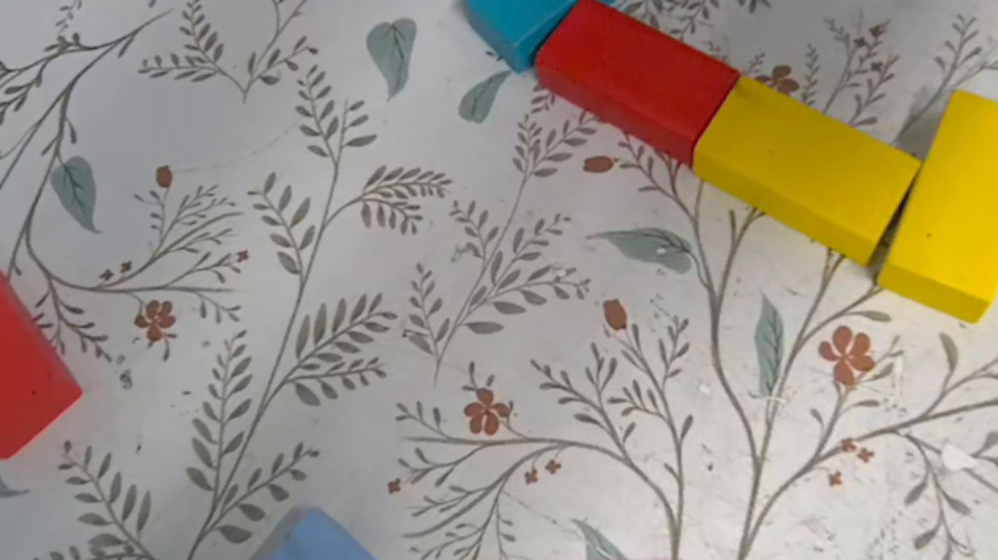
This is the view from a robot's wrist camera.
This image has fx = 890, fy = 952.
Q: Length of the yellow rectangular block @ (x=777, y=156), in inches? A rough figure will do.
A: 2 inches
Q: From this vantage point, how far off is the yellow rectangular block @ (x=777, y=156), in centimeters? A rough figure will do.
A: 27 centimeters
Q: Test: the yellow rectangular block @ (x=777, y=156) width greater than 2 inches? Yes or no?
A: no
